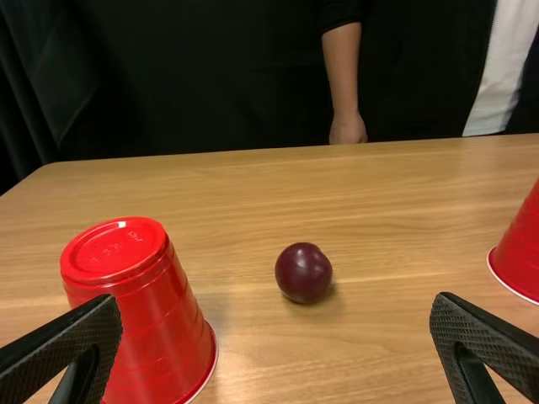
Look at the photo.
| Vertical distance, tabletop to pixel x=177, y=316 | 64 mm |
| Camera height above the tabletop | 233 mm |
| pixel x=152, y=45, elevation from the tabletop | 183 mm |
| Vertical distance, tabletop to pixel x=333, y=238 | 0 mm |
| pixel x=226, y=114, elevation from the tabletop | 54 mm |
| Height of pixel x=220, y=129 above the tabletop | 26 mm |
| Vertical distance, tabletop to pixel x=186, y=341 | 42 mm |
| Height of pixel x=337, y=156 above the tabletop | 0 mm |
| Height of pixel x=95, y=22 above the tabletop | 223 mm |
